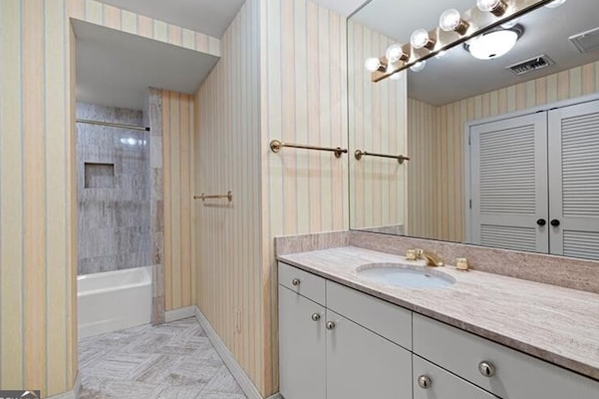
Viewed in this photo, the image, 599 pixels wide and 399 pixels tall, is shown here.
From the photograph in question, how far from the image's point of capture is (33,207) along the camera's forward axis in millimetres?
1529

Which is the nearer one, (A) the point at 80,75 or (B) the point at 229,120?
(B) the point at 229,120

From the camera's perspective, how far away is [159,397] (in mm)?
1706

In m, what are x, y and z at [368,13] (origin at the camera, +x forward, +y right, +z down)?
(1.75, 0.43, -1.17)

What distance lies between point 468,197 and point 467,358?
85 centimetres

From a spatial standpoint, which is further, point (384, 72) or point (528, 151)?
point (384, 72)

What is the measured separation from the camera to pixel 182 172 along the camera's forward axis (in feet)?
9.48

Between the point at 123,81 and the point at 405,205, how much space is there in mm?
2656

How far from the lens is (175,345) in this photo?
2.31 metres

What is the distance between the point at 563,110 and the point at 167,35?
2242mm

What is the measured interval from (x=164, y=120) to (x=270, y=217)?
195cm

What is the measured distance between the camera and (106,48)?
1.97 metres

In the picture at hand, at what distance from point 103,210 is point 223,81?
229 cm

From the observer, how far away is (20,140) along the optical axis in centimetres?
151

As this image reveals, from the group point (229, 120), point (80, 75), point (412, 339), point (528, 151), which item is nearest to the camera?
point (412, 339)

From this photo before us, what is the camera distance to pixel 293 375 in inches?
55.7

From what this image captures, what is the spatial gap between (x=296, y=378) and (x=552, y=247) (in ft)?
4.07

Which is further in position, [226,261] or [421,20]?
[226,261]

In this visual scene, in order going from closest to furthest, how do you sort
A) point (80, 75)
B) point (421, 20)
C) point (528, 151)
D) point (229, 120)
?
point (528, 151) → point (421, 20) → point (229, 120) → point (80, 75)

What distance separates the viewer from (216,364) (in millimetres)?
2036

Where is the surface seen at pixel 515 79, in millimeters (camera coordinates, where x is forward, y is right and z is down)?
(1142, 883, -491)

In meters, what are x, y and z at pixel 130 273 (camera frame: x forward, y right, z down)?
(3.14, -1.92, 0.84)

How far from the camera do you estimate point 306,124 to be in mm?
1665
